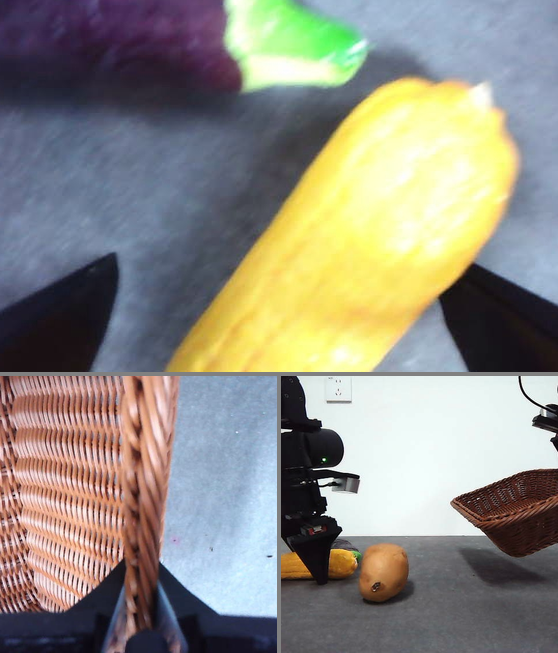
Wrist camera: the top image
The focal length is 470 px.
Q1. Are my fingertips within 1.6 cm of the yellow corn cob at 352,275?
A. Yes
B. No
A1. B

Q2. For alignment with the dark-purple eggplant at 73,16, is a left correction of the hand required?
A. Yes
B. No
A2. A

